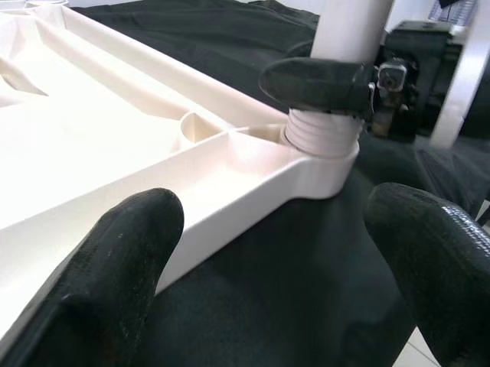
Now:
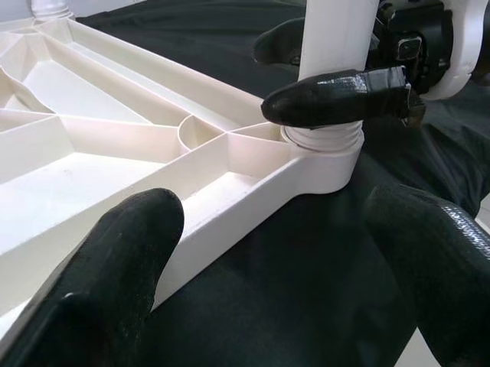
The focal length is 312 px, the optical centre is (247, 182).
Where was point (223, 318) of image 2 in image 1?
[212, 318]
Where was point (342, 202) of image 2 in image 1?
[335, 210]
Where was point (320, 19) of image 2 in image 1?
[330, 25]
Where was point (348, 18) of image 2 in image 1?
[358, 27]
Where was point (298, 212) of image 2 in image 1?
[291, 216]
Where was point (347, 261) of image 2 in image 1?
[338, 267]
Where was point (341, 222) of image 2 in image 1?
[334, 228]
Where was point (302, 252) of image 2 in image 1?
[294, 256]
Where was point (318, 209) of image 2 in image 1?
[310, 215]
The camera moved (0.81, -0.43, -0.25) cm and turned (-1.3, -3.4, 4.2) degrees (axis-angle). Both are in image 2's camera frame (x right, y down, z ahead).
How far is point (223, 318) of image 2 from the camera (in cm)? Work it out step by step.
In image 1: (212, 318)
Lens distortion: small
With the camera's turn undone = (212, 318) rotated by (1.3, 3.4, -4.2) degrees = (241, 311)
Disparity in x = 241 - 223 = 18 px
Pixels from centre = 241 - 247 = -6 px
Depth = (focal length * move right - pixels from centre * move ahead) / disparity = (312 * 0.81 - (-6) * (-0.25)) / 18 = (252.72 - 1.5) / 18 = 251.22 / 18 = 14.0 cm
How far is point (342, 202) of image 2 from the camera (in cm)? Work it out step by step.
In image 1: (335, 210)
Lens distortion: small
With the camera's turn undone = (335, 210) rotated by (1.3, 3.4, -4.2) degrees = (357, 196)
Disparity in x = 357 - 342 = 15 px
Pixels from centre = 357 - 247 = 110 px
Depth = (focal length * move right - pixels from centre * move ahead) / disparity = (312 * 0.81 - 110 * (-0.25)) / 15 = (252.72 - (-27.5)) / 15 = 280.22 / 15 = 18.7 cm
